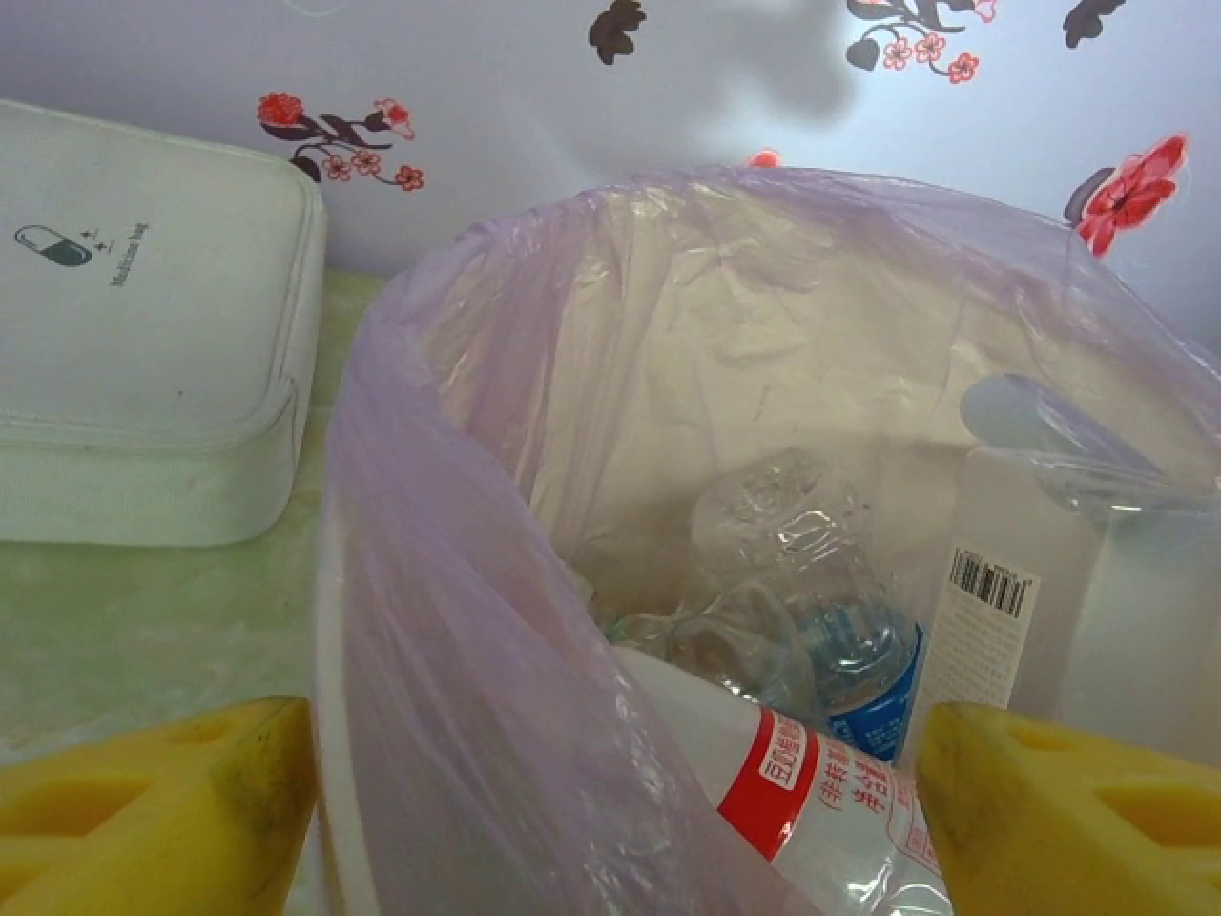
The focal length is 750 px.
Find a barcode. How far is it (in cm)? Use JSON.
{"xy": [998, 586], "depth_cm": 21.6}
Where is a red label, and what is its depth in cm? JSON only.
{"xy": [765, 800], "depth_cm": 15.7}
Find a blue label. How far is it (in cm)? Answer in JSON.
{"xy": [870, 726], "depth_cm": 25.6}
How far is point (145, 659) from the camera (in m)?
0.355
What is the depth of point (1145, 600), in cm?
19.8
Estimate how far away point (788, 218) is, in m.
0.213
